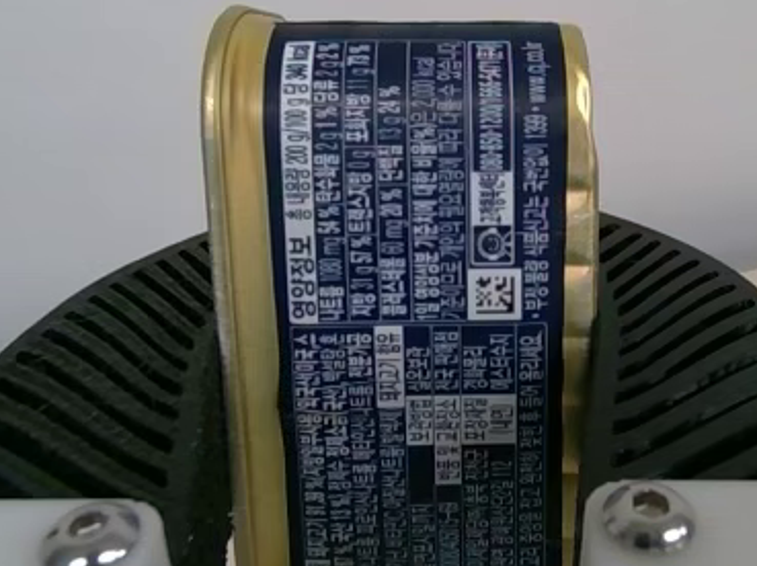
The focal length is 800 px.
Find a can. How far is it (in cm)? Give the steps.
Position in the image: (405, 181)
Endpoints: (221, 331), (593, 302)
Apparent span = sqrt((593 - 221)^2 + (331 - 302)^2) = 373 px
Real span ≈ 4.6 cm
Depth = focal length * real span / apparent span = 800 * 4.6 / 373 = 9.9 cm
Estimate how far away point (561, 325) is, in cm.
10.0
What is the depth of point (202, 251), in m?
0.12
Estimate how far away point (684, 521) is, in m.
0.07
